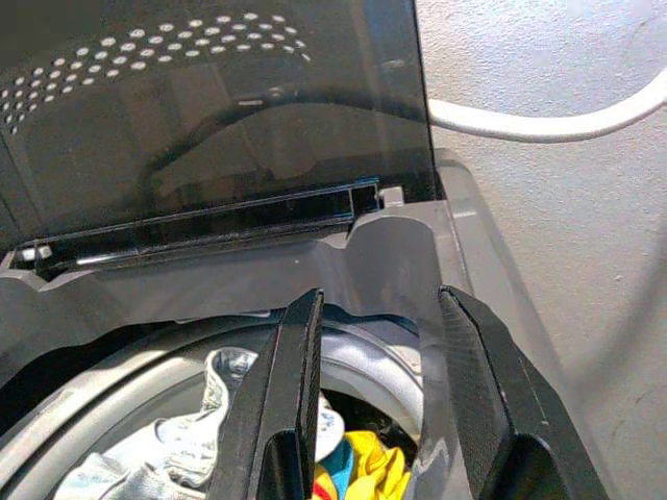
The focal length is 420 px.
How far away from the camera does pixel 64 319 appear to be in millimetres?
394

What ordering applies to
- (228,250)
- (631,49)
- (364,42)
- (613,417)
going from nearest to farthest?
(364,42), (228,250), (631,49), (613,417)

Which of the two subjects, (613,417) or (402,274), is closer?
(402,274)

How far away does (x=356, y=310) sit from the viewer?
1.154 ft

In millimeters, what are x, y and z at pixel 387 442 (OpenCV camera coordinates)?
(55, 207, 432)

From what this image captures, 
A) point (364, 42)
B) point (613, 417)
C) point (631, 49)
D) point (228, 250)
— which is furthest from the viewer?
point (613, 417)

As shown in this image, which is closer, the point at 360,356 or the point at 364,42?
the point at 364,42

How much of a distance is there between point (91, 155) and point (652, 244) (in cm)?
59.0

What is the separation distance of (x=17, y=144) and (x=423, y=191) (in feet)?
1.141

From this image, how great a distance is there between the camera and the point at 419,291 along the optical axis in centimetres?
28.9

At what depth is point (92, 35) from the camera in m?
0.313

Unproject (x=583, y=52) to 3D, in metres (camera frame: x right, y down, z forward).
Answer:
(0.244, -0.185, 0.411)

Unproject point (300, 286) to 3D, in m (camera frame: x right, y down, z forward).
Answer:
(-0.029, 0.039, 0.364)

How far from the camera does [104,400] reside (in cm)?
42.7

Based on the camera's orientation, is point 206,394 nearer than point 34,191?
No

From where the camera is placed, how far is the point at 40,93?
34.0 cm

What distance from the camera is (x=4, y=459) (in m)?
0.371

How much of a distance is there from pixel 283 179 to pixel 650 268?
1.456ft

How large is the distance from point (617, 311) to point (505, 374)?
55.0cm

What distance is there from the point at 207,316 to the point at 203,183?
126mm

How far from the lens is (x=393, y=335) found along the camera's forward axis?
39.1cm

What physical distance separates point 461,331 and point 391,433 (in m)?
0.382

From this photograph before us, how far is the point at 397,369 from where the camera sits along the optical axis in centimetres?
37.6
